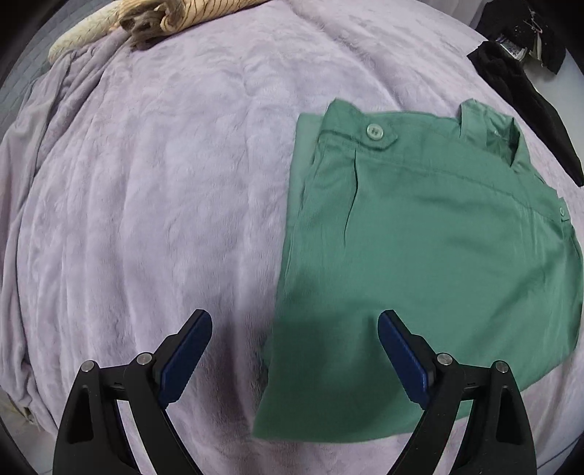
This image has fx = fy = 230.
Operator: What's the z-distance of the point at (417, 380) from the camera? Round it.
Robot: 7 centimeters
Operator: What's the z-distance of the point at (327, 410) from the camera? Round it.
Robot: 11 centimeters
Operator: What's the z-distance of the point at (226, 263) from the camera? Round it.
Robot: 15 centimeters
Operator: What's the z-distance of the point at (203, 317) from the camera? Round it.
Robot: 11 centimeters
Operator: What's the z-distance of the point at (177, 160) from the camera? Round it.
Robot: 18 centimeters
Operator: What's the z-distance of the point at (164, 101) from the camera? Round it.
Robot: 20 centimeters
